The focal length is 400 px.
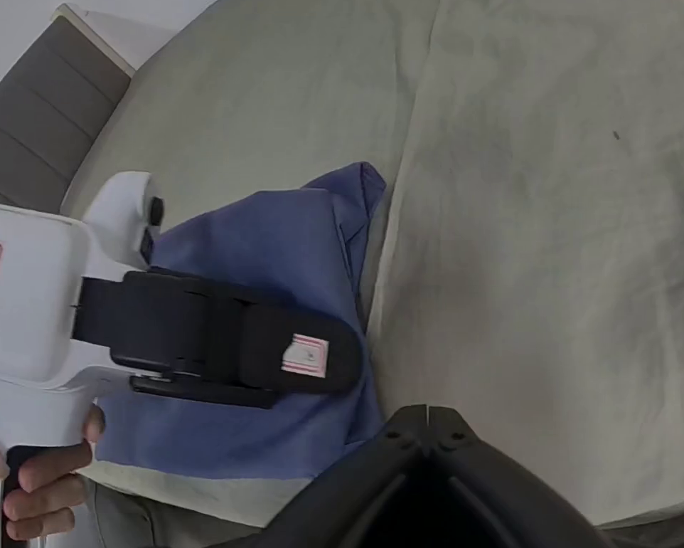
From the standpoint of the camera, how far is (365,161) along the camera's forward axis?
28.0 cm

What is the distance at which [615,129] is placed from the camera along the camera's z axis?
0.180 m

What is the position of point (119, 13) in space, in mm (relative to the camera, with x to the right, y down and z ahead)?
(-767, -799, 1024)

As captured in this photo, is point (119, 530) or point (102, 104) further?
point (102, 104)

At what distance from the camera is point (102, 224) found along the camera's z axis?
0.164m

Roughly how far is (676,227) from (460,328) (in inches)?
4.69

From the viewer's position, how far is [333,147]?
309mm

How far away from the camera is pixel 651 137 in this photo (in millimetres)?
165

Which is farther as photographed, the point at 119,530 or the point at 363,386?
the point at 119,530

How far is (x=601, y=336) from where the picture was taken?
0.152m

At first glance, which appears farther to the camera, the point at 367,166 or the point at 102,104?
the point at 102,104

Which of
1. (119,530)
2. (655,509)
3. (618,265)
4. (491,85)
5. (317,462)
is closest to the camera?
(655,509)

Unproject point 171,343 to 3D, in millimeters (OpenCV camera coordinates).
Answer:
(-62, 25, 140)

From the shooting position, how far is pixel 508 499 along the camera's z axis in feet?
0.208

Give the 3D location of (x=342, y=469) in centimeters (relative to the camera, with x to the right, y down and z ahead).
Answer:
(-0.1, 4.2, 8.1)

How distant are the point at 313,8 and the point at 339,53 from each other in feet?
0.597

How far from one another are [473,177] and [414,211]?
0.133 ft

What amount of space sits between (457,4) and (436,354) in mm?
315

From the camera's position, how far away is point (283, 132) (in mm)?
364

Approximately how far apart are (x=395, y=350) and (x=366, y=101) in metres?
0.208

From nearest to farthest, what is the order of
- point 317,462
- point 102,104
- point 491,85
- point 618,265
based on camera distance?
point 618,265 → point 317,462 → point 491,85 → point 102,104

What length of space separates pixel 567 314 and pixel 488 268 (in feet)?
0.156

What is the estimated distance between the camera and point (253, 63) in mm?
500
